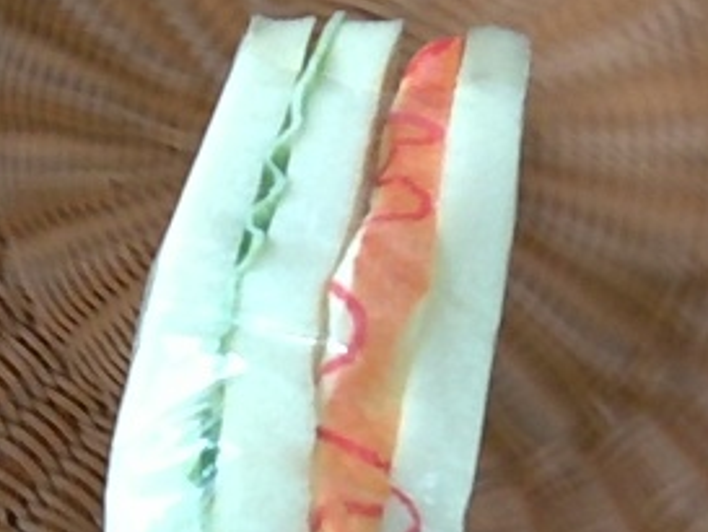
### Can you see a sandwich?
yes

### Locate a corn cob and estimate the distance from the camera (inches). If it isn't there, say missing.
missing

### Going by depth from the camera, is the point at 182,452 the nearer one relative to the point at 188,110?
yes

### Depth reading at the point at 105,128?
approximately 11.4 inches

